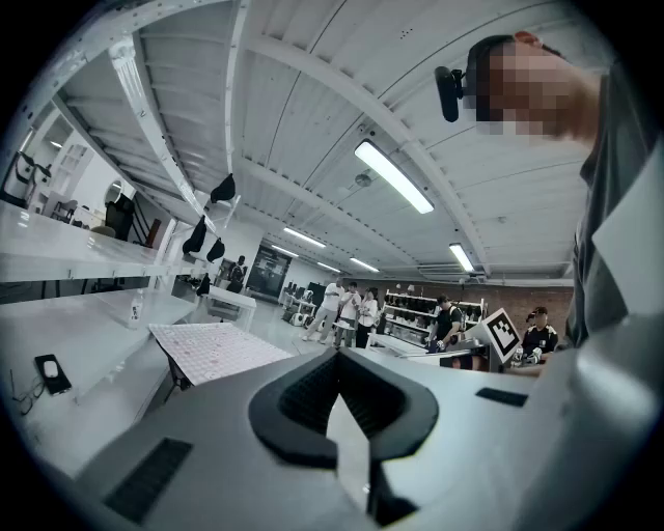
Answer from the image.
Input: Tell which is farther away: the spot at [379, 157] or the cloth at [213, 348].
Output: spot at [379, 157]
